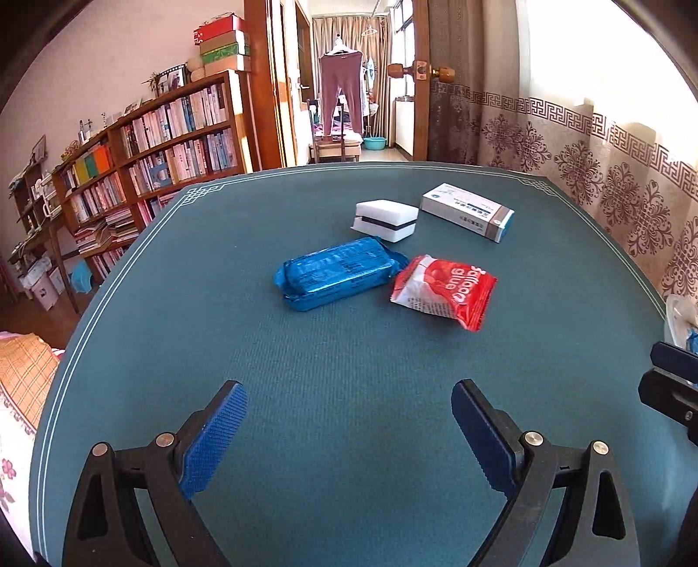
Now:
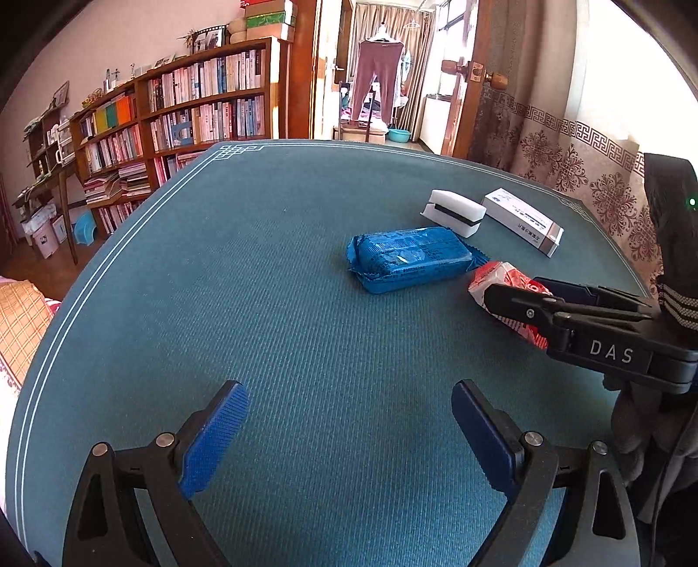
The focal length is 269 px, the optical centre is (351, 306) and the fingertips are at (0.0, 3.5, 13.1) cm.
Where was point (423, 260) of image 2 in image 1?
[340, 275]
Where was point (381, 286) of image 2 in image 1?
[306, 304]
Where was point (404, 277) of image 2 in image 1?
[322, 294]
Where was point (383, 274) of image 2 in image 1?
[301, 294]
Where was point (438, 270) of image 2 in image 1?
[356, 282]
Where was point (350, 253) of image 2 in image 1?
[279, 279]
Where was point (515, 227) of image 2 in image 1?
[457, 219]
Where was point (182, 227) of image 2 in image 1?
[157, 270]
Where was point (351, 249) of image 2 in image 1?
[280, 275]
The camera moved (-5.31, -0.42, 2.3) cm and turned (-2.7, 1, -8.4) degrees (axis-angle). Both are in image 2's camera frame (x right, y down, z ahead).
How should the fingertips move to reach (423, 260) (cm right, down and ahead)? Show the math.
Match in image 1: (340, 275)
Lens distortion: small
With the camera's turn undone = (340, 275) rotated by (2.7, -1, 8.4) degrees = (341, 260)
Parallax in x = 341 - 423 = -82 px
Pixels from centre = 341 - 351 = -10 px
Depth = (focal length * move right - pixels from centre * move ahead) / parallax = (269 * (-5.31) - (-10) * 2.3) / (-82) = (-1428.39 - (-23)) / (-82) = -1405.39 / (-82) = 17.1 cm
Right of the camera ~ 4.8 cm
Down from the camera ~ -3.1 cm
From the fingertips = (right, down, depth) - fingertips = (4.8, -3.1, 17.1) - (0.0, 3.5, 13.1) = (4.8, -6.6, 4.0) cm
Between the fingers? no
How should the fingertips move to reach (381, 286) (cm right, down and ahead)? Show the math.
Match in image 1: (306, 304)
Lens distortion: small
With the camera's turn undone = (306, 304) rotated by (2.7, -1, 8.4) degrees = (303, 284)
Parallax in x = 303 - 381 = -78 px
Pixels from centre = 303 - 351 = -48 px
Depth = (focal length * move right - pixels from centre * move ahead) / parallax = (269 * (-5.31) - (-48) * 2.3) / (-78) = (-1428.39 - (-110.4)) / (-78) = -1317.99 / (-78) = 16.9 cm
Right of the camera = (x - centre x) * depth / focal length = (381 - 351) * 16.9 / 269 = 1.9 cm
Down from the camera = (y - centre y) * depth / focal length = (286 - 306) * 16.9 / 269 = -1.3 cm
From the fingertips = (right, down, depth) - fingertips = (1.9, -1.3, 16.9) - (0.0, 3.5, 13.1) = (1.9, -4.8, 3.8) cm
Between the fingers? no
